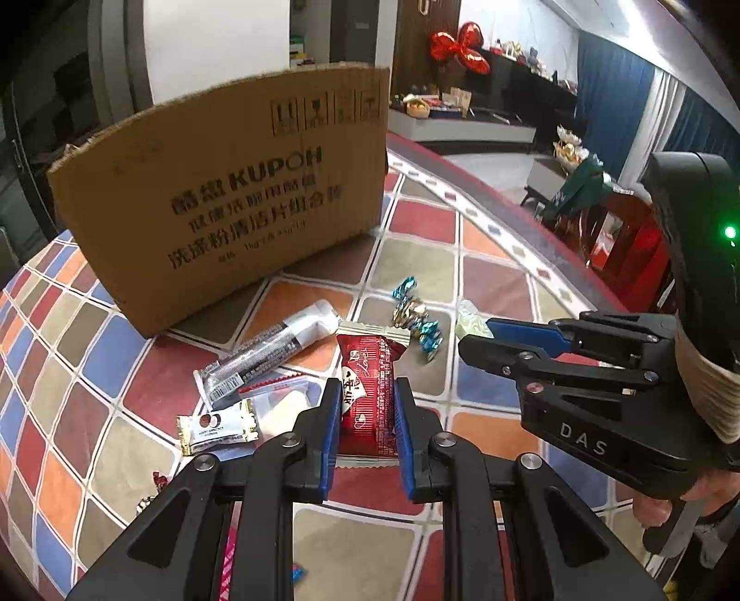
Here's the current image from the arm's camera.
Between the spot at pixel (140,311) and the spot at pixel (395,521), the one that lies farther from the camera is the spot at pixel (140,311).
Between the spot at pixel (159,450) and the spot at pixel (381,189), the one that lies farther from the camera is the spot at pixel (381,189).
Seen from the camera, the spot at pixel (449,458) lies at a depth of 6.8 cm.
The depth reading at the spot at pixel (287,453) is 7.0 cm.
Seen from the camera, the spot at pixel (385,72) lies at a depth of 14.4 cm.
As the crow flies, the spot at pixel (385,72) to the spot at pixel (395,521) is 28.1 cm.
